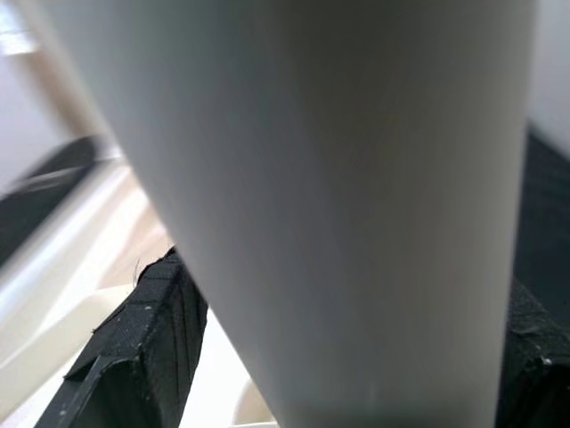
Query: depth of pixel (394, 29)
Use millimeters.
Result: 41 mm
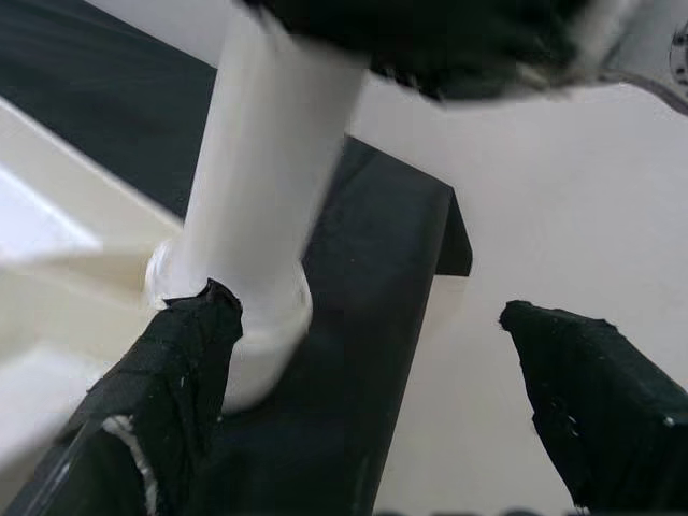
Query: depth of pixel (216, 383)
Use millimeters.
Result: 87 mm
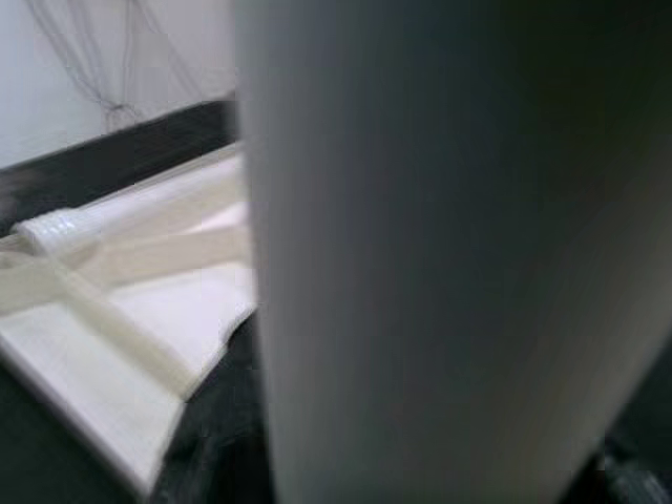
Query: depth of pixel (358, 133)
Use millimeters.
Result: 42 mm
